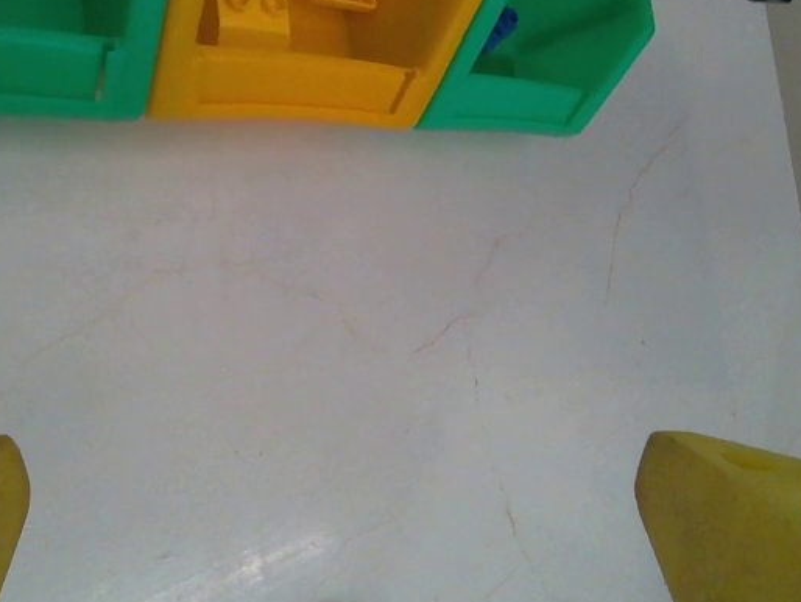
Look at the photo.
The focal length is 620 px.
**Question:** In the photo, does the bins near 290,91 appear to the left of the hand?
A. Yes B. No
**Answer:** A. Yes

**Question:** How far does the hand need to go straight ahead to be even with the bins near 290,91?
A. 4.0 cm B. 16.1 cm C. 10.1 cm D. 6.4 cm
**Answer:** B. 16.1 cm

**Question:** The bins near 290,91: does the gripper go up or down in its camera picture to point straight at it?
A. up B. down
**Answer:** A. up

